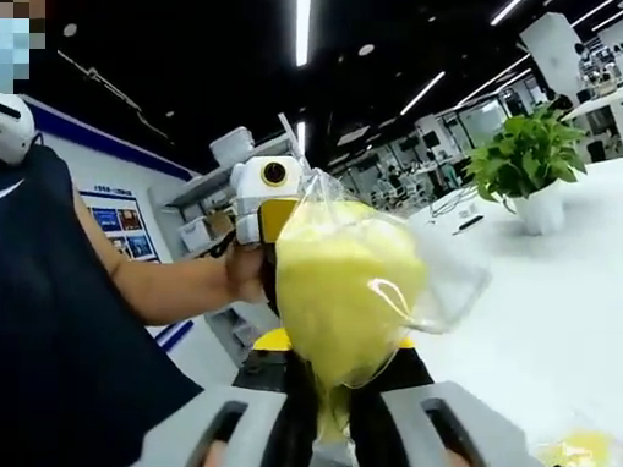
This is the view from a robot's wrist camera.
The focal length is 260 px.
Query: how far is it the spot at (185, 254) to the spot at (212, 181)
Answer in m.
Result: 0.82 meters
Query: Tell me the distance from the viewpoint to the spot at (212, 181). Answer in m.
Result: 2.27 meters
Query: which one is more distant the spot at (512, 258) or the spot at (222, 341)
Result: the spot at (222, 341)
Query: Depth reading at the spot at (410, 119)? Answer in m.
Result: 4.79 meters
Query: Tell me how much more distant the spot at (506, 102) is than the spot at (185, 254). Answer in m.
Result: 1.22 meters
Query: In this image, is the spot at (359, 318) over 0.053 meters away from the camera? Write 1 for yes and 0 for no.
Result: 1
